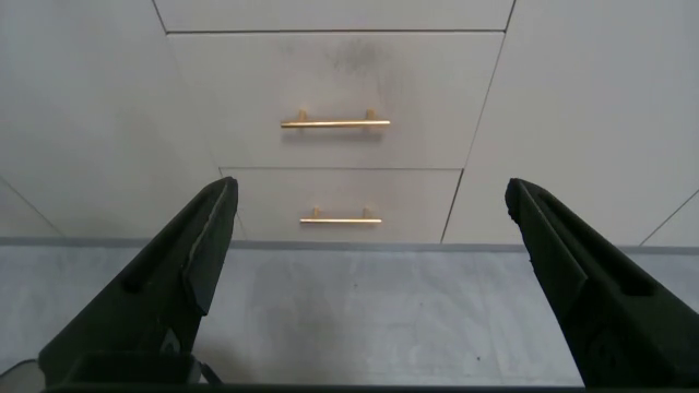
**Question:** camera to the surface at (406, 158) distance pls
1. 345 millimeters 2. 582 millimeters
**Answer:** 2. 582 millimeters

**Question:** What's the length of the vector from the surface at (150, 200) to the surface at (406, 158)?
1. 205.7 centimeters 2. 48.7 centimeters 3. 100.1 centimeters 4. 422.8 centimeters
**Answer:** 2. 48.7 centimeters

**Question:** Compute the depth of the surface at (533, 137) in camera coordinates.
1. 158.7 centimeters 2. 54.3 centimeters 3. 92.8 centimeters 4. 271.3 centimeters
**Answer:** 2. 54.3 centimeters

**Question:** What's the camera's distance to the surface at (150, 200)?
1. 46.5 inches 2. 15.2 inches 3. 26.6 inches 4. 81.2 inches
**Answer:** 3. 26.6 inches

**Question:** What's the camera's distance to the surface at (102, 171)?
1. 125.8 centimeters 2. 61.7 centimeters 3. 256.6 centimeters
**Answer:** 2. 61.7 centimeters

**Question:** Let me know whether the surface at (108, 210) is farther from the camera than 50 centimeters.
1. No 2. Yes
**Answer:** 2. Yes

